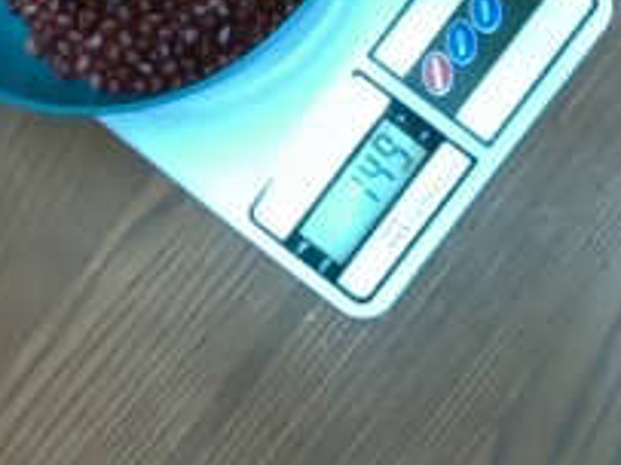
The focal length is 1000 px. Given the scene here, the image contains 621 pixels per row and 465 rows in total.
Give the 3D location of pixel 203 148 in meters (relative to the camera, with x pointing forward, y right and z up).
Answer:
(0.370, -0.040, 0.032)

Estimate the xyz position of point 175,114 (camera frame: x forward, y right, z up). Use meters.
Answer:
(0.370, -0.050, 0.044)

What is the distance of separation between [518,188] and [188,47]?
0.134 metres

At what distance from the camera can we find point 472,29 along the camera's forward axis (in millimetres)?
358

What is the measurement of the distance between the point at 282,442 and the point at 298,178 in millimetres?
101

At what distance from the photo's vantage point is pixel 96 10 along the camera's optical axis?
33.9cm

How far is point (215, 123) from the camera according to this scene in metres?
0.369

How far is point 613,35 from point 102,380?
0.777ft

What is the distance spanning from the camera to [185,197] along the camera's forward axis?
0.391 metres

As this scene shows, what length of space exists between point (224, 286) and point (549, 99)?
0.462 ft

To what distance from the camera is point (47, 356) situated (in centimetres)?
39.7

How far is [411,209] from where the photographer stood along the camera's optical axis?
0.362 meters

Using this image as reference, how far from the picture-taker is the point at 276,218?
1.204 feet

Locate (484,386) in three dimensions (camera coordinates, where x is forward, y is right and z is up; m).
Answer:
(0.372, 0.065, -0.057)

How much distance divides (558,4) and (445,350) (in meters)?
0.133

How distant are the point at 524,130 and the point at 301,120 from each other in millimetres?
81

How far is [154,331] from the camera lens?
391 millimetres

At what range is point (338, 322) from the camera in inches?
14.98
